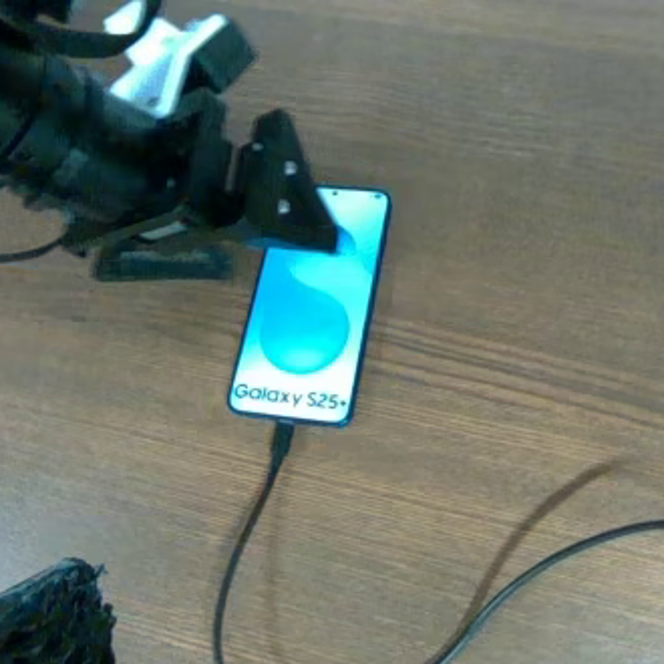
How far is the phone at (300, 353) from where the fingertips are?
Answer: Around 31.1 cm to the phone at (300, 353).
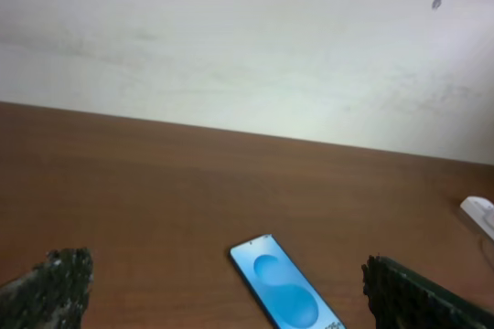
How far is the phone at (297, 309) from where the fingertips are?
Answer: Around 30.5 cm to the phone at (297, 309).
